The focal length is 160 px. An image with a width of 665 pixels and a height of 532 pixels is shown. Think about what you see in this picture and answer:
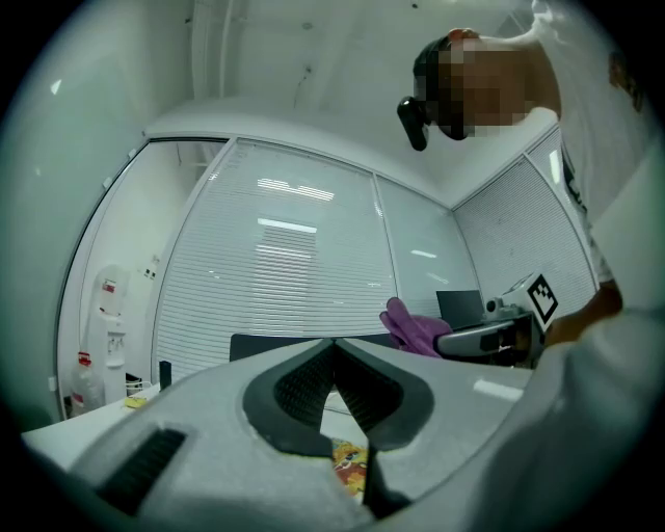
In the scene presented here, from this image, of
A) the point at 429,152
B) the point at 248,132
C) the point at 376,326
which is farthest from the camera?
the point at 429,152

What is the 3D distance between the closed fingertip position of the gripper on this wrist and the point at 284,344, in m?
0.59

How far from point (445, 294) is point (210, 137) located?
81.20 inches

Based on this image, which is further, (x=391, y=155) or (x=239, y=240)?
(x=391, y=155)

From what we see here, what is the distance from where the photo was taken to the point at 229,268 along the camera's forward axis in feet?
2.11

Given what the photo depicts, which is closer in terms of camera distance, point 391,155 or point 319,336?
point 319,336

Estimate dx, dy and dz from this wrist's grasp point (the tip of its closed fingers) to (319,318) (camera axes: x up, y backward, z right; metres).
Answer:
(-0.199, -0.592, -0.068)

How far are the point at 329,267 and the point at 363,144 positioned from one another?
1564 millimetres

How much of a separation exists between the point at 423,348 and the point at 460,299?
3.506ft

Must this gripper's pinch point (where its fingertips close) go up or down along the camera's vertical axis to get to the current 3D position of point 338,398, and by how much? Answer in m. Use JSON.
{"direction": "down", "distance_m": 0.475}

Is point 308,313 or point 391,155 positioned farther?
point 391,155

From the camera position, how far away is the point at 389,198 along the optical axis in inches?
49.57

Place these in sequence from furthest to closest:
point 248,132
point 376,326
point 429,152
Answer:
point 429,152
point 248,132
point 376,326

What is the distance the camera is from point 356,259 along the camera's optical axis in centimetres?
90.4

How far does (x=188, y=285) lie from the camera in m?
0.55

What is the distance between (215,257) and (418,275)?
121.9 centimetres

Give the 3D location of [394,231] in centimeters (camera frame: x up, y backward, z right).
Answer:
(24.6, -111.2, 46.1)

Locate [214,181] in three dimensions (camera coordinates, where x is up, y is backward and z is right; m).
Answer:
(0.506, -0.759, -0.718)

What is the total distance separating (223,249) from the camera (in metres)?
0.66

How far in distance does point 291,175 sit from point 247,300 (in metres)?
0.87

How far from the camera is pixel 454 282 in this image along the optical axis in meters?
1.17

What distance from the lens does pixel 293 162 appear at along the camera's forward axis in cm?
106.0

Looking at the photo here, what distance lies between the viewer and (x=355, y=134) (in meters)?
1.56

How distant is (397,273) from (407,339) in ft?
2.79

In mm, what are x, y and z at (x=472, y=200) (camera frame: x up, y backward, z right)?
(760, -1416, 1651)

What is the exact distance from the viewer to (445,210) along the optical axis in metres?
1.65

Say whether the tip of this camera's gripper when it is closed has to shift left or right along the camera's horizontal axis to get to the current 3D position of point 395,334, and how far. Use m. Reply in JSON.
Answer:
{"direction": "right", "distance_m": 0.075}
